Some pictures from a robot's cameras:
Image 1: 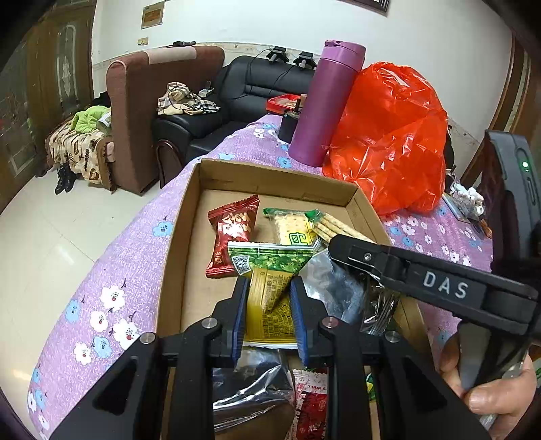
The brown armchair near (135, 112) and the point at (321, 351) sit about 1268 millimeters from each other.
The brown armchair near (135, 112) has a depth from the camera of 828 millimeters.
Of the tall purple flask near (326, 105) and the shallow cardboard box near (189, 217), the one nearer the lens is the shallow cardboard box.
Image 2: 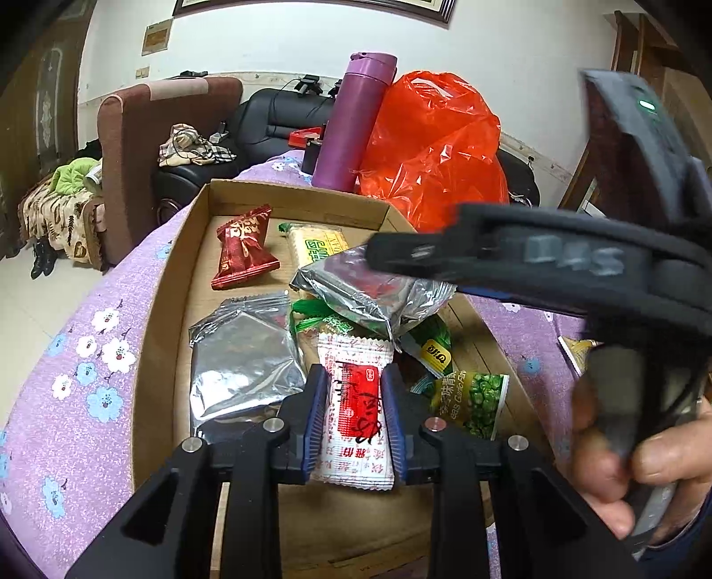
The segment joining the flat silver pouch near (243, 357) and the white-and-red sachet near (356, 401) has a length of 61 millimeters.
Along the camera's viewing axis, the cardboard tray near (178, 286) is 157 millimeters out.
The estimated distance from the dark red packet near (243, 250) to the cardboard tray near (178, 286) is 54 millimeters.
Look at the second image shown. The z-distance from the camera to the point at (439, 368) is 154 millimeters.
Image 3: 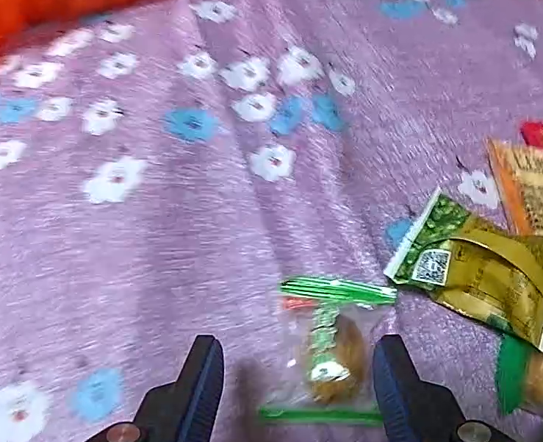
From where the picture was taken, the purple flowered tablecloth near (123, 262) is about 161 millimeters away.
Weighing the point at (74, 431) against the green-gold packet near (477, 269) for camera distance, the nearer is the point at (74, 431).
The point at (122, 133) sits 196 millimeters from the camera.
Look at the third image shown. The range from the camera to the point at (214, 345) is 115 millimeters.
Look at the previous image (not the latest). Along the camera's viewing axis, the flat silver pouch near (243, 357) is 128 millimeters out.
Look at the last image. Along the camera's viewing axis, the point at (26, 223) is 166 millimeters out.
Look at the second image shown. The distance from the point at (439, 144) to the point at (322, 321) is 285 millimeters.
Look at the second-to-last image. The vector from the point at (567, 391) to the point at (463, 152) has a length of 302 millimeters.
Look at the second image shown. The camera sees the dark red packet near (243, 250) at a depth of 184 millimeters.
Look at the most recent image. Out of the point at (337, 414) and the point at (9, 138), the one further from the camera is the point at (9, 138).
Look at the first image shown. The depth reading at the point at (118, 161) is 1038 millimeters.
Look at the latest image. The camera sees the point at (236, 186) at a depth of 185 millimeters.
